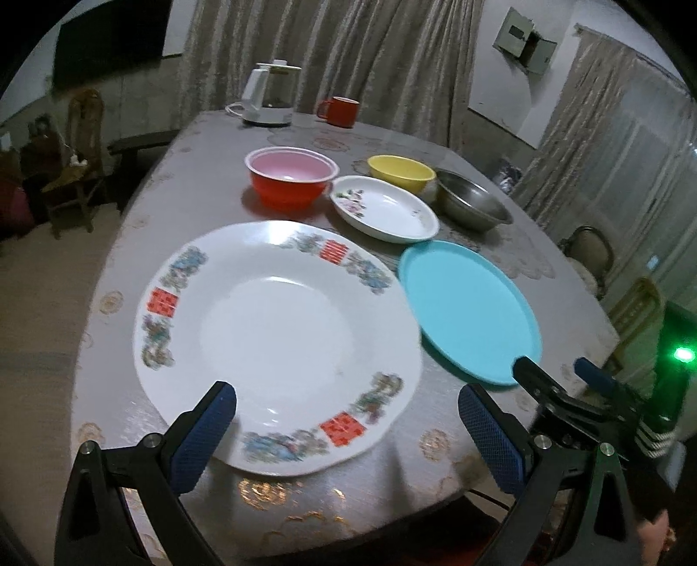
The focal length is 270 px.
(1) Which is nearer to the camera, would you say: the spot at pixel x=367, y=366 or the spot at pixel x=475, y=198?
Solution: The spot at pixel x=367, y=366 is the nearer one.
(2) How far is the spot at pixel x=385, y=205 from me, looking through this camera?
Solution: The spot at pixel x=385, y=205 sits about 344 millimetres away.
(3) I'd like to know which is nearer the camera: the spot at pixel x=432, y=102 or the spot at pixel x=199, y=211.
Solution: The spot at pixel x=199, y=211, by the look of it.
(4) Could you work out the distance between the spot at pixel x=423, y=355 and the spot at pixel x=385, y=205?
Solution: Close to 220 millimetres.
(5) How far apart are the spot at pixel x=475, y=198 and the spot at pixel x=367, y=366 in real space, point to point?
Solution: They're about 409 millimetres apart.
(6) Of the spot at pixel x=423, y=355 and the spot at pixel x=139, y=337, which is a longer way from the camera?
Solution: the spot at pixel x=423, y=355
